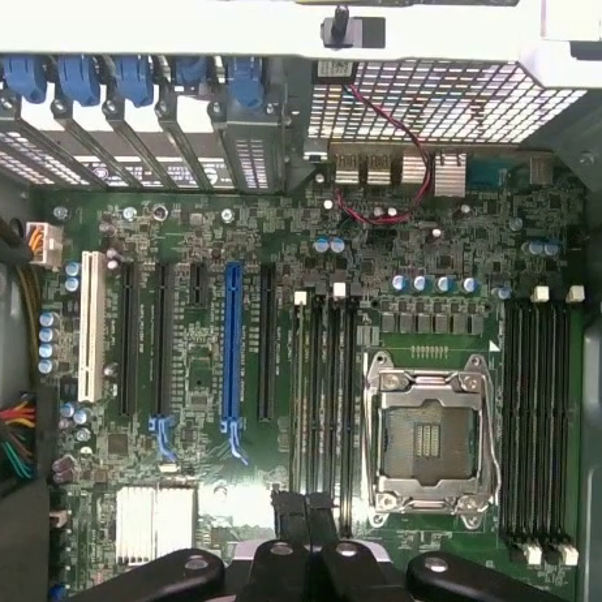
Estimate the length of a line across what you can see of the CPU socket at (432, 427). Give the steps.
True size ~ 8.2 cm
Edge pixels: (430, 511), (434, 370)
Size in pixels = sqrt((434 - 430)**2 + (511 - 370)**2) = 141 px
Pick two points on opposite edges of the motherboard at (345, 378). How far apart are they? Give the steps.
True size ~ 31.8 cm
Edge pixels: (43, 376), (580, 381)
Size in pixels = sqrt((580 - 43)**2 + (381 - 376)**2) = 537 px
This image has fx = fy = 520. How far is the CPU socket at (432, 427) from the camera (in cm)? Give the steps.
Distance from the camera = focal length * true size / size in pixels = 520 * 8.2 / 141 = 30.2 cm
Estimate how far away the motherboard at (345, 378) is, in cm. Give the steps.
Distance from the camera = focal length * true size / size in pixels = 520 * 31.8 / 537 = 30.8 cm
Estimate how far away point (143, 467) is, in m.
0.30
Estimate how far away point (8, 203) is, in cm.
28.1
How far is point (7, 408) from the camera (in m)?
0.27
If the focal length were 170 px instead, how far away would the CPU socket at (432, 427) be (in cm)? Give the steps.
Distance from the camera = focal length * true size / size in pixels = 170 * 8.2 / 141 = 9.9 cm
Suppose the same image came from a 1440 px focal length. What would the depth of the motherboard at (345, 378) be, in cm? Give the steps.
Distance from the camera = focal length * true size / size in pixels = 1440 * 31.8 / 537 = 85.3 cm
